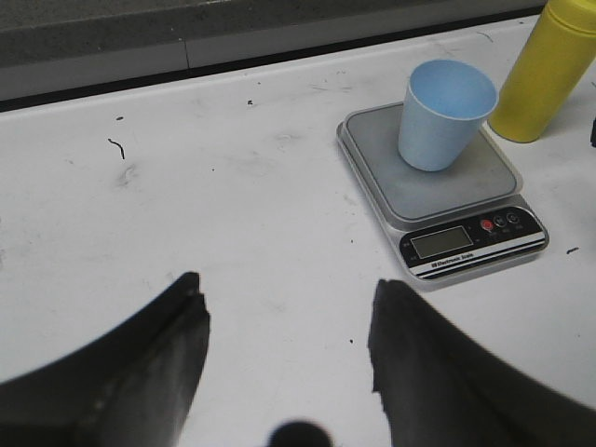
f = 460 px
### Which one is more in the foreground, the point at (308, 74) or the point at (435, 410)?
The point at (435, 410)

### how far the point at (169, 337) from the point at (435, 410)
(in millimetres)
52 mm

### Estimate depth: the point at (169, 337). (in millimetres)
90 mm

